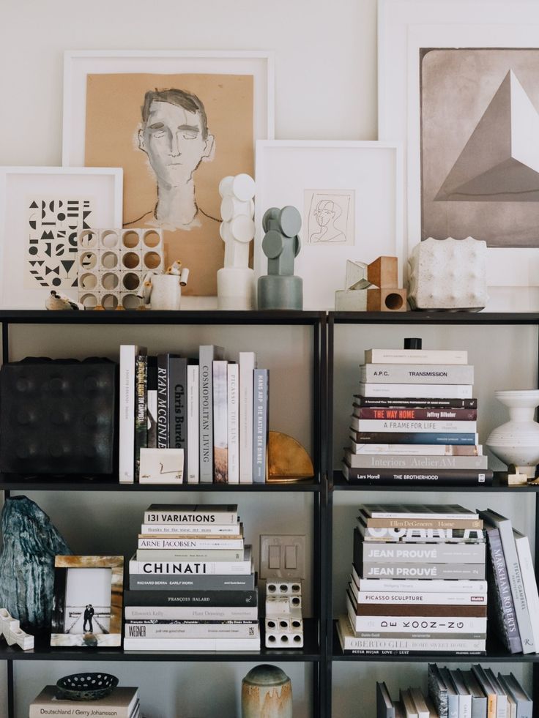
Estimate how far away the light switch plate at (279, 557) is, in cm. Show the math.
Opposite edges: (259, 557), (305, 557)
Actual size ≈ 12.6 cm
Apparent size = 305 − 259 = 46 px
Focal length ≈ 650 px
Depth = focal length × actual size ÷ apparent size = 650 × 12.6 ÷ 46 = 178.0 cm
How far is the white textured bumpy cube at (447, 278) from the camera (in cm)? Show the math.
Opposite edges: (407, 274), (487, 274)
Actual size ≈ 19.7 cm
Apparent size = 487 − 407 = 80 px
Depth = focal length × actual size ÷ apparent size = 650 × 19.7 ÷ 80 = 160.1 cm
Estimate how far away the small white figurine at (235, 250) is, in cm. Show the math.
Opposite edges: (237, 174), (236, 310)
Actual size ≈ 34.6 cm
Apparent size = √((237 − 236)² + (310 − 174)²) = 136 px
Depth = focal length × actual size ÷ apparent size = 650 × 34.6 ÷ 136 = 165.4 cm
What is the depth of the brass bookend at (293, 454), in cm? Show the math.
Opposite edges: (280, 432), (280, 483)
Actual size ≈ 13.0 cm
Apparent size = 483 − 432 = 51 px
Depth = focal length × actual size ÷ apparent size = 650 × 13.0 ÷ 51 = 165.7 cm
